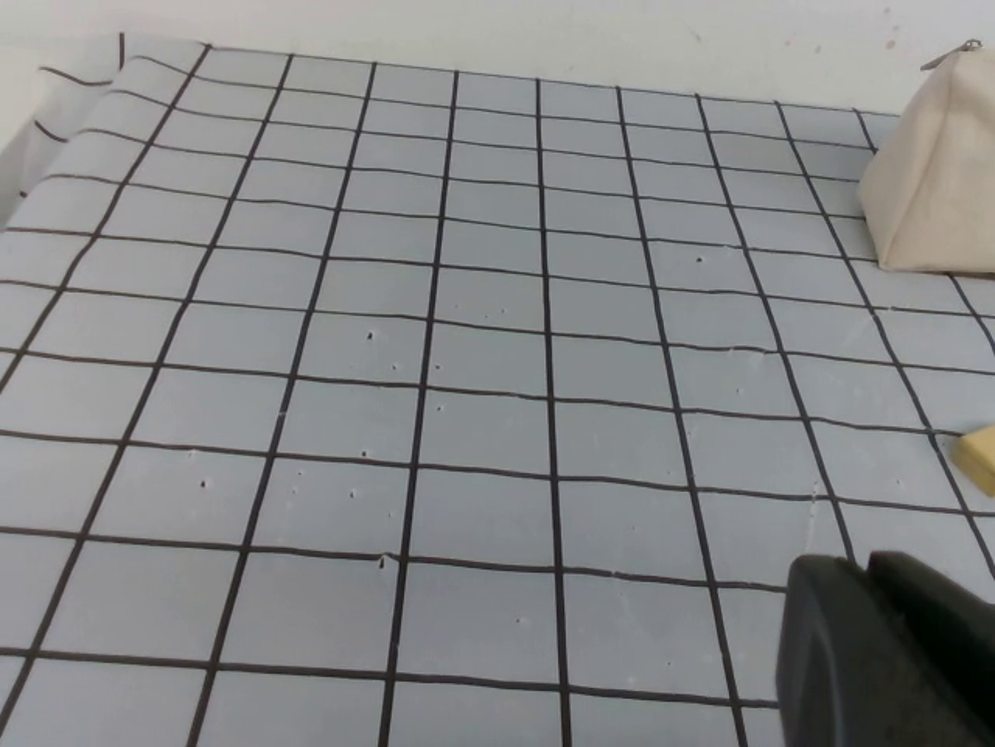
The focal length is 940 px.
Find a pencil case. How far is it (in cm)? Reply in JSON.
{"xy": [932, 171], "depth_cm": 42.2}
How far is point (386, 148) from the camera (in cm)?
49.7
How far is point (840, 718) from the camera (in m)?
0.079
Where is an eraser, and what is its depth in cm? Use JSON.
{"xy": [980, 456], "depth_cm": 34.8}
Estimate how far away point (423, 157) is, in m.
0.494
